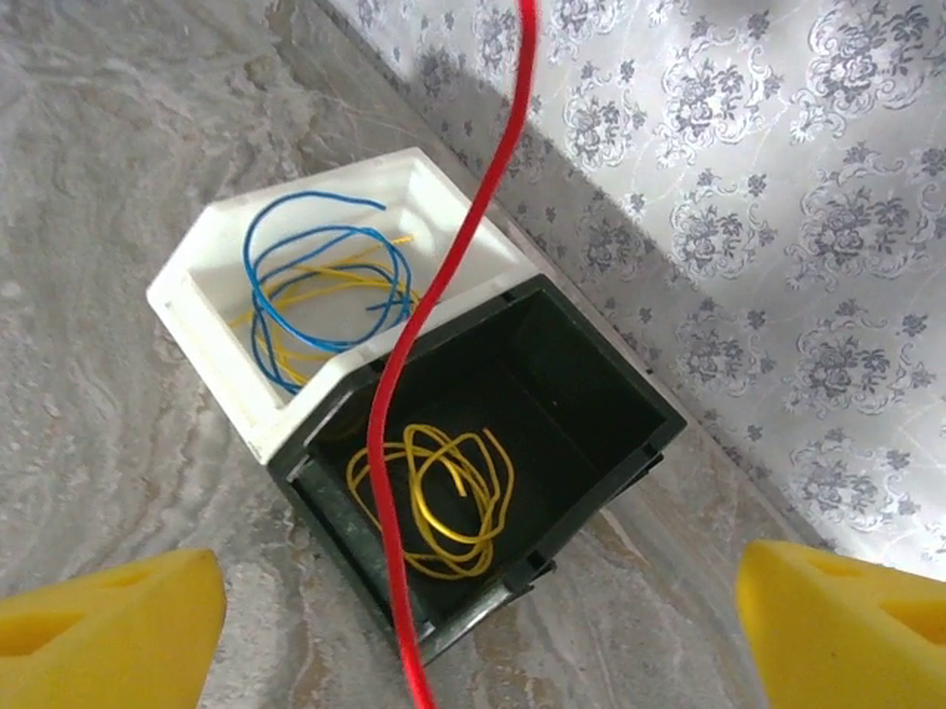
1. Check whether the black bin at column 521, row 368 sits less than 20 centimeters away from the jaw tips. Answer yes or no.
no
2. Which way must you shift to be aligned with the white box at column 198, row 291: left or right?
left
3. I'd like the distance from the camera to the white box. Use cm.
30.6 centimeters
